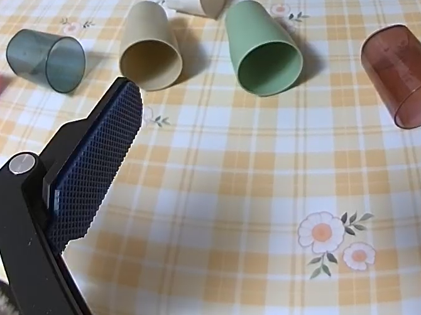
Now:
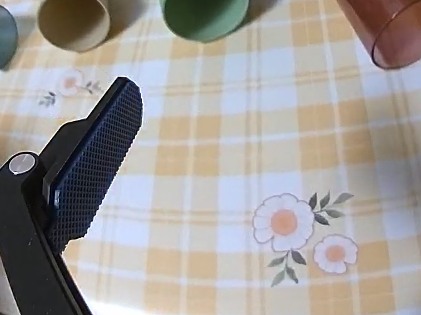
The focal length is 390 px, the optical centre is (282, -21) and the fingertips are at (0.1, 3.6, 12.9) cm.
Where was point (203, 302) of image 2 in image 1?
[254, 292]
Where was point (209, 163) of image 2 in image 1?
[264, 188]
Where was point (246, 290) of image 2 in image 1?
[290, 282]
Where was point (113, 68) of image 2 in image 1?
[181, 108]
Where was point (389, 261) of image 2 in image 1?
[398, 264]
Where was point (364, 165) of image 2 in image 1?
[382, 196]
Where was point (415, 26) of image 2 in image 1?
out of view
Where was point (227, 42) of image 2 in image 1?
[279, 99]
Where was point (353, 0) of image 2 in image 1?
[382, 75]
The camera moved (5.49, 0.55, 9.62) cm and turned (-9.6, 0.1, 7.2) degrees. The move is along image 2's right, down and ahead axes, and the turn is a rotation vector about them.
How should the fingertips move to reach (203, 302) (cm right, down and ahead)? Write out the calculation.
Match in image 1: (254, 292)
Lens distortion: significant, but it mostly cancels in the depth
Corrected for the turn = (254, 292) rotated by (9.6, -0.1, -7.2) degrees = (288, 198)
Parallax in y = 198 - 302 = -104 px
Pixels from centre = 198 - (-21) = 219 px
Depth = (focal length * move down - pixels from centre * move ahead) / parallax = (390 * 0.55 - 219 * 9.62) / (-104) = (214.5 - 2106.78) / (-104) = -1892.28 / (-104) = 18.2 cm
Right of the camera: about -5.1 cm
Down from the camera: about 20.8 cm
Offset = (right, down, depth) - fingertips = (-5.1, 20.8, 18.2) - (0.1, 3.6, 12.9) = (-5.2, 17.2, 5.3) cm
Would the fingertips close on that exact spot? no
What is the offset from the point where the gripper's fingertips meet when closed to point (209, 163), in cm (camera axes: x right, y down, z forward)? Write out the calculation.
Match in image 1: (264, 188)
Lens distortion: too large to triangulate
Estimated depth: about 24.6 cm
Right of the camera: about -5.1 cm
Down from the camera: about 12.8 cm
Offset = (right, down, depth) - fingertips = (-5.1, 12.8, 24.6) - (0.1, 3.6, 12.9) = (-5.2, 9.2, 11.7) cm
Would the fingertips close on that exact spot? no
